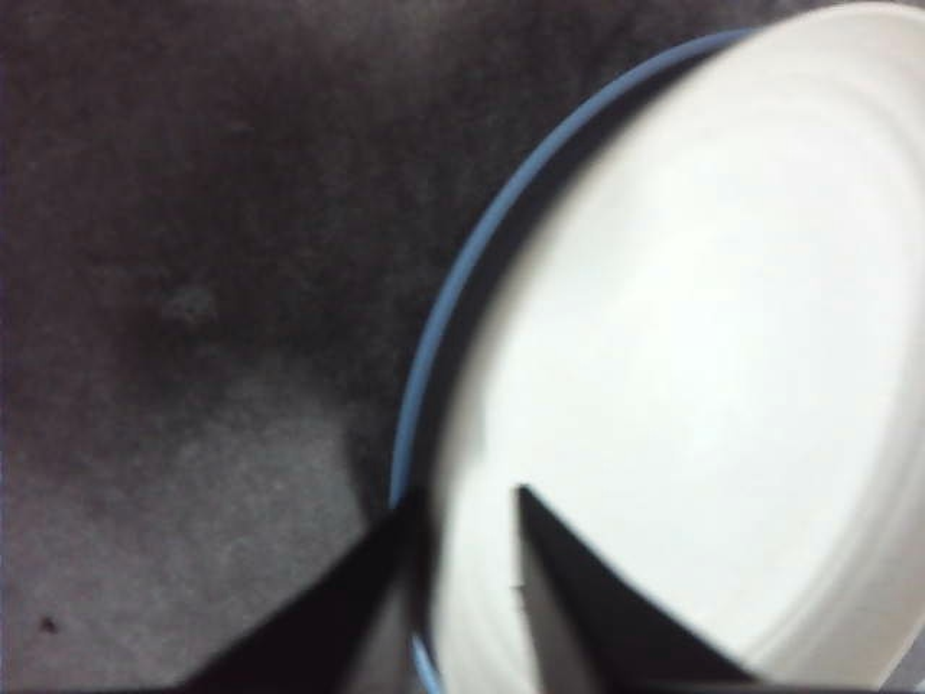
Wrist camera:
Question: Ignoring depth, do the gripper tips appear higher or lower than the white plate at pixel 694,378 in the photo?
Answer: lower

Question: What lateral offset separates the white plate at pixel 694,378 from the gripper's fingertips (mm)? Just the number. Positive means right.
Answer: 54

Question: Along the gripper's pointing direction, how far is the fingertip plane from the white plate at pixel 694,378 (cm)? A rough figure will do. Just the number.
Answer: 5

